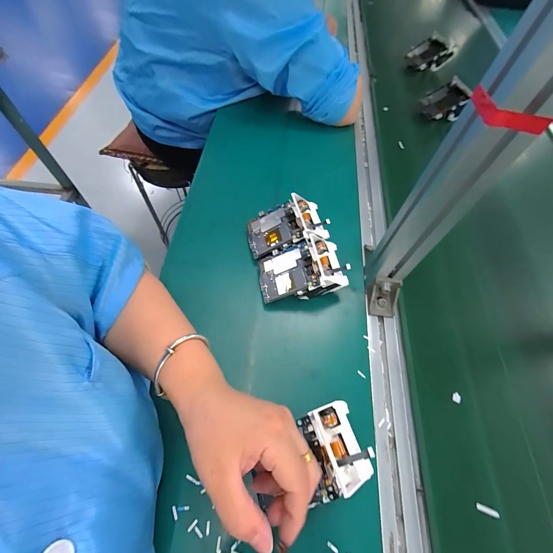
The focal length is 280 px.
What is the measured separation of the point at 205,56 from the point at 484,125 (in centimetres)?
56.2

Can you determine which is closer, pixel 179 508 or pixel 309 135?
pixel 179 508

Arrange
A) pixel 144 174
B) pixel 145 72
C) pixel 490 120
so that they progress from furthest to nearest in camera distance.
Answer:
pixel 144 174
pixel 145 72
pixel 490 120

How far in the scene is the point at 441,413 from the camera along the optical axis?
441 millimetres

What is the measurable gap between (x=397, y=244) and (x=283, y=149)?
1.187 ft

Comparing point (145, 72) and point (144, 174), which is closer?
point (145, 72)

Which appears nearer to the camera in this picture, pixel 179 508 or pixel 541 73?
pixel 541 73

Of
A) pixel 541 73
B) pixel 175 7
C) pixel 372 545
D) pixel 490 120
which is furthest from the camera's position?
pixel 175 7

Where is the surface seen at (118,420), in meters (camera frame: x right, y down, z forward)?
(-0.115, 0.105, 0.202)

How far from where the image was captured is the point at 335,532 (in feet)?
0.906

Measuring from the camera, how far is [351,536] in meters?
0.275

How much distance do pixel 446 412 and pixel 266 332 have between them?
0.319 m

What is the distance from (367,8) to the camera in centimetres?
88.9

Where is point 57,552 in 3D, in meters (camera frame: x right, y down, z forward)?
(-0.127, 0.160, 0.160)

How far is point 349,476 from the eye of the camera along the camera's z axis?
267 millimetres

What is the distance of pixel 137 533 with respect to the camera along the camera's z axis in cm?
20.3

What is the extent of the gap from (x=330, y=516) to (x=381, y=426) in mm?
105

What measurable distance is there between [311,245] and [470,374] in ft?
1.264

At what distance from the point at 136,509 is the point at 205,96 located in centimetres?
70.4

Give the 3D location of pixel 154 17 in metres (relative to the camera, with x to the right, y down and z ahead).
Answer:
(-0.235, -0.500, 0.533)

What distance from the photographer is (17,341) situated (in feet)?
0.505

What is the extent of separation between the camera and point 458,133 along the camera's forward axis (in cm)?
21.7

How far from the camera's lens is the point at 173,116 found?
645 mm
